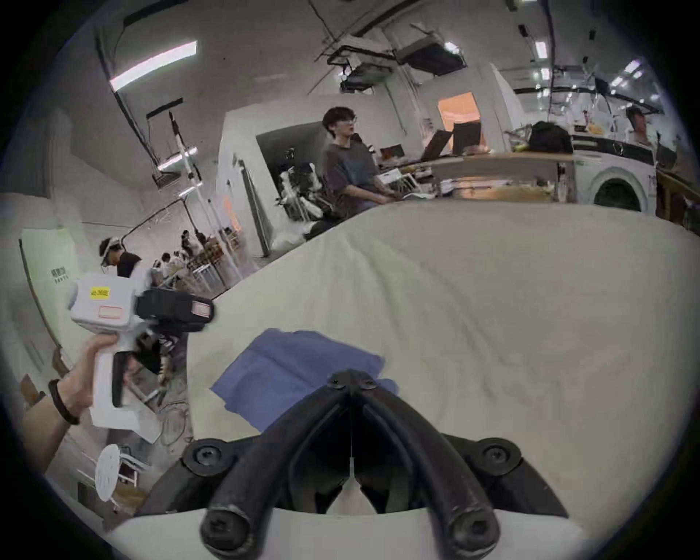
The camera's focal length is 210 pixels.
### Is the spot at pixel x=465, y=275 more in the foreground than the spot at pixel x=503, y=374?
No

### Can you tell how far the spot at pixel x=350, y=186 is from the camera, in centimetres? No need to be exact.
135 cm

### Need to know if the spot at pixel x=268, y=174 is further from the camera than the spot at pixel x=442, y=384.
Yes

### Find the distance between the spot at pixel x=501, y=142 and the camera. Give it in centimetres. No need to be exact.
357 cm

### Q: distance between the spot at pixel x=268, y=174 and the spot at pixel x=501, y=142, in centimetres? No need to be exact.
564 cm

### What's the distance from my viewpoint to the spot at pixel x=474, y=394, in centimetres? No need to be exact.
17 cm

